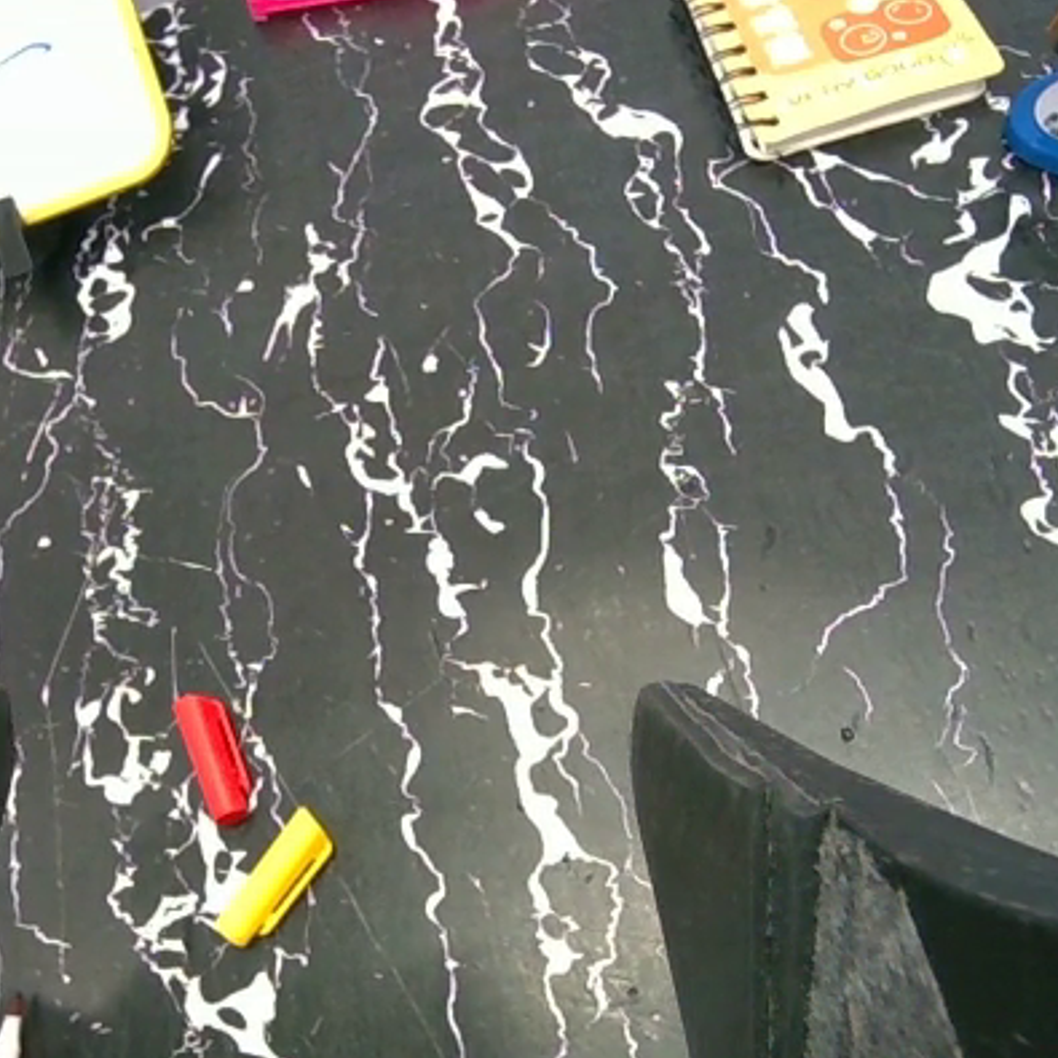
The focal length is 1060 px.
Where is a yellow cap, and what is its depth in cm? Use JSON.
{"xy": [301, 847], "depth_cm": 29.9}
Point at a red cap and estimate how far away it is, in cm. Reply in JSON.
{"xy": [204, 721], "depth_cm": 32.5}
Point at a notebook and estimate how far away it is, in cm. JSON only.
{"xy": [837, 36], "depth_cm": 36.2}
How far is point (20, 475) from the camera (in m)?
0.404
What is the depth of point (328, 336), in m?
0.388
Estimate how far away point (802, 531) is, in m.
0.304
